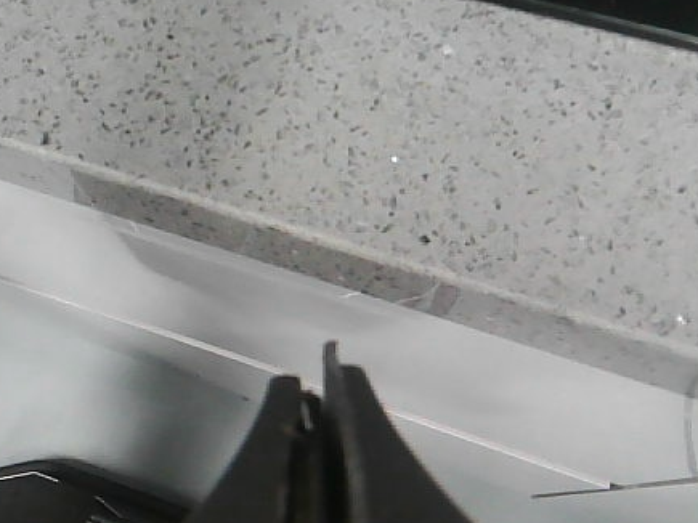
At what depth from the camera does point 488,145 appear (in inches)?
8.72

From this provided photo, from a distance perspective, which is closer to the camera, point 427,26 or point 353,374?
point 353,374

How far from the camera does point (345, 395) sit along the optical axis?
10.2 centimetres

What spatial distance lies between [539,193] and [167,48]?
11.6cm

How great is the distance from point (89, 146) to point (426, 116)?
9.7 cm

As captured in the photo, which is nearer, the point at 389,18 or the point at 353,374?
the point at 353,374

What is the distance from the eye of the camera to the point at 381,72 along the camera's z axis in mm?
228

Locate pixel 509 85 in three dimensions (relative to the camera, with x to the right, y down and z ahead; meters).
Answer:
(0.046, -0.050, 0.227)

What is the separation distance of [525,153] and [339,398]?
0.137 meters

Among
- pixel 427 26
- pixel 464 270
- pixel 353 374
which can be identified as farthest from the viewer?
pixel 427 26

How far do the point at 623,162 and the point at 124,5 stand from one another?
0.502 feet

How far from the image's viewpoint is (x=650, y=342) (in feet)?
0.675

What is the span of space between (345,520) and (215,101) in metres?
0.163

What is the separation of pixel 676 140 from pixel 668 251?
3.2cm

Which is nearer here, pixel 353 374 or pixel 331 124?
pixel 353 374

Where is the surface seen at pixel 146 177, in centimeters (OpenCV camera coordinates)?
(-5.7, -2.4, 21.8)

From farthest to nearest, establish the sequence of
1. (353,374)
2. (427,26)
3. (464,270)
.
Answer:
(427,26)
(464,270)
(353,374)

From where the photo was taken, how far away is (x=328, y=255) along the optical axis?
0.217m

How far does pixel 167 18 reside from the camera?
0.234 meters

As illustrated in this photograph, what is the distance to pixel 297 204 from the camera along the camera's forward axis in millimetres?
216

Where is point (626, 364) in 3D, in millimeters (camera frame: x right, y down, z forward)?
(75, 28, 222)

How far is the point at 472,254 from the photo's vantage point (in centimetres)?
21.2

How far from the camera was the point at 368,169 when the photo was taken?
0.720 feet
